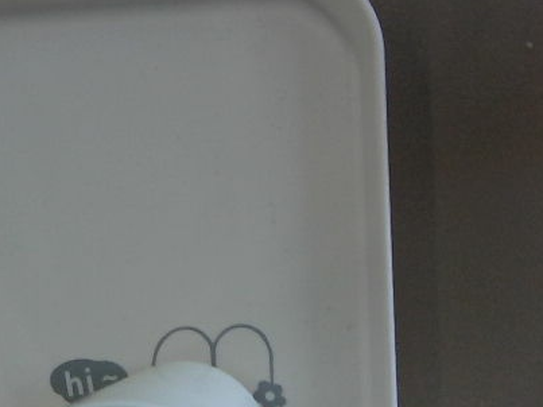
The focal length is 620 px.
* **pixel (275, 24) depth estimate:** 21 cm
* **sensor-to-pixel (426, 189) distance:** 21 cm
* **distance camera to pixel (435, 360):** 21 cm
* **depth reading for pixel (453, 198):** 21 cm
